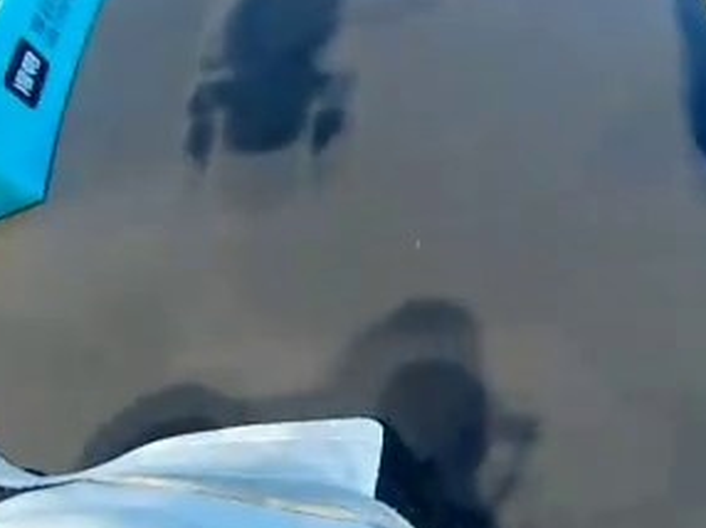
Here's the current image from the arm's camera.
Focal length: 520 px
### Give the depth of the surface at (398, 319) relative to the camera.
0.357 meters.

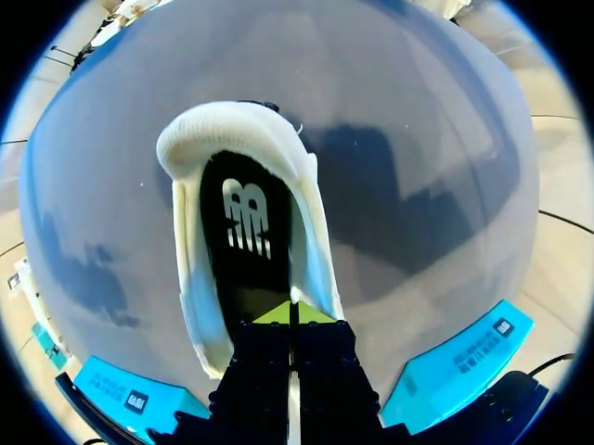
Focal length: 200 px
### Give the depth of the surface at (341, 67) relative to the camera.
0.139 meters.

